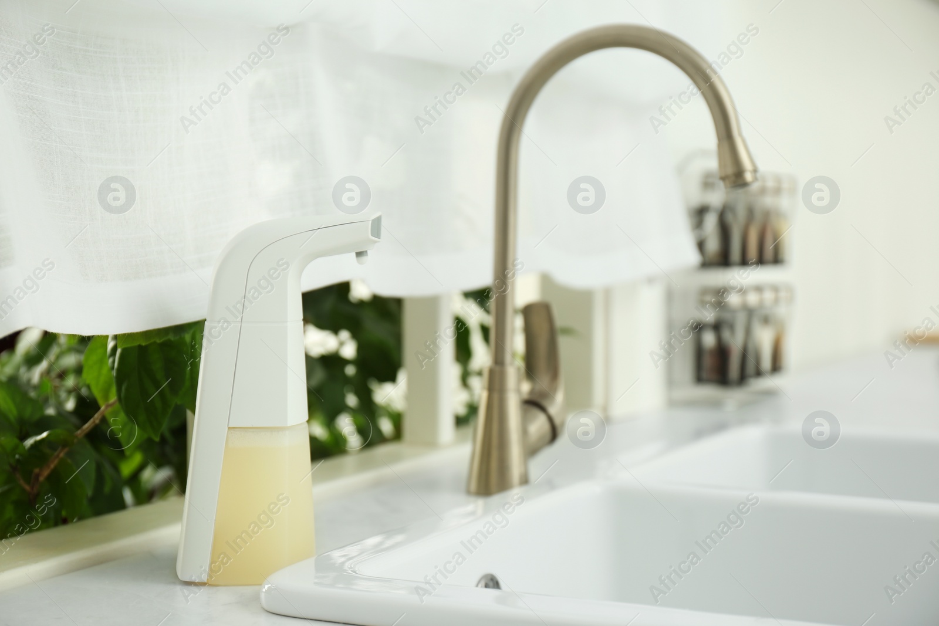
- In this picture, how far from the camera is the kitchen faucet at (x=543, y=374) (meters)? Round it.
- Around 1.12 m.
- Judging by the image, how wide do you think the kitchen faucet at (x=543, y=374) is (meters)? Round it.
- I'd put it at 0.19 m.
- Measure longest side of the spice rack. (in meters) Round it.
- Approximately 0.27 m.
